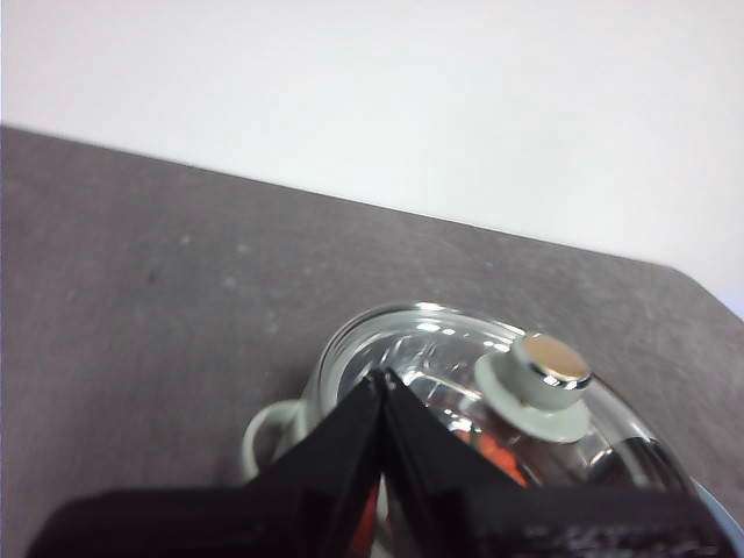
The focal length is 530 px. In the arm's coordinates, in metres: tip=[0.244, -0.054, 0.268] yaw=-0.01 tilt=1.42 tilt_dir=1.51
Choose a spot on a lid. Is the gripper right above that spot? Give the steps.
Lid: at (513, 390)
Spot straight below the gripper: below the picture
Offset right in the picture ≈ 0.103 m
Offset up in the picture ≈ 0.119 m
Picture right, in the arm's axes = (cos(yaw), sin(yaw)) = (cos(-0.01), sin(-0.01)) = (1.000, -0.010)
Picture up, in the arm's axes = (-sin(yaw), cos(yaw)) = (0.010, 1.000)
Move = offset right × picture right + offset up × picture up = 0.103 × (1.000, -0.010) + 0.119 × (0.010, 1.000) = (0.104, 0.118) m
Target = tip + move = (0.244, -0.054) + (0.104, 0.118) = (0.348, 0.064) m
Length of the move = √(0.104² + 0.118²) = 0.157 m
Lined up (within 0.02 m)? 0.157 ≥ 0.02, so no
